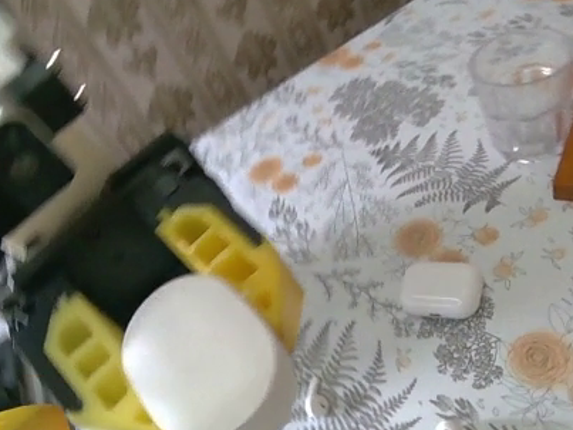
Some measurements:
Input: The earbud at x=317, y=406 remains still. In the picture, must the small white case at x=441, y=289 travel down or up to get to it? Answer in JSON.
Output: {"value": "down"}
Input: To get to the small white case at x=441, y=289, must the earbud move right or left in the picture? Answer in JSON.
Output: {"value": "right"}
